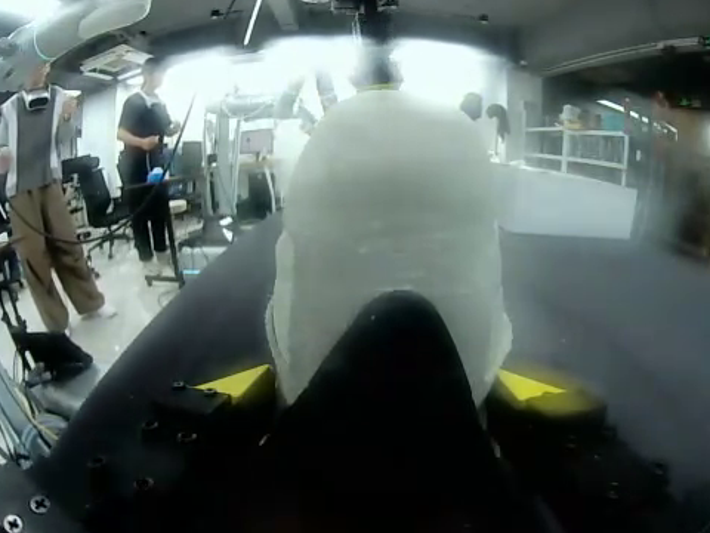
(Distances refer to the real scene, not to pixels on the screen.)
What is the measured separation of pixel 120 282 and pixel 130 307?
0.567 metres

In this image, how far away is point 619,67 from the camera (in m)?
2.346

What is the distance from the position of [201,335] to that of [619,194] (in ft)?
2.049

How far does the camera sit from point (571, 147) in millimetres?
3120

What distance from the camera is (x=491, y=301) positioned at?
0.084 m

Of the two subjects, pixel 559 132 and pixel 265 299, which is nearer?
pixel 265 299

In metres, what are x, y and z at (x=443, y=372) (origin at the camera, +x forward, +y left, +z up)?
(0.072, -0.021, -0.026)

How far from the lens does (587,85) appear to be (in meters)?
3.150

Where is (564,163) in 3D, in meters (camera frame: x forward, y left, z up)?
(3.344, -2.781, 1.386)

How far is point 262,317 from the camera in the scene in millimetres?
205

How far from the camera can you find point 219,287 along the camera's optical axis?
0.249 m

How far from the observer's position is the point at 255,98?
1.611m

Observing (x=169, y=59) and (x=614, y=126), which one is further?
(x=169, y=59)

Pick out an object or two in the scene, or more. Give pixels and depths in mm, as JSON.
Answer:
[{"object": "shoe", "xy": [394, 228], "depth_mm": 78}]

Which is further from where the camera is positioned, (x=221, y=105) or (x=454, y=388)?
(x=221, y=105)

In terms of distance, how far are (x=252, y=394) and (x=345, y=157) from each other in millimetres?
75

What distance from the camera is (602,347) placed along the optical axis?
15.3cm

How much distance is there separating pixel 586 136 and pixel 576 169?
1.560 ft
